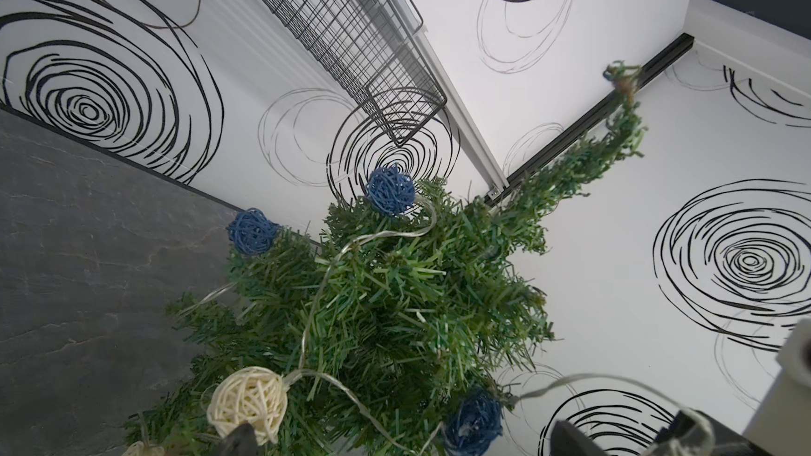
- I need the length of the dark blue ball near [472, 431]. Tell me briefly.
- I'd put the dark blue ball near [472, 431] at 3.9 centimeters.
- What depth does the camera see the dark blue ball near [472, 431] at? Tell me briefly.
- The depth is 17.8 centimeters.
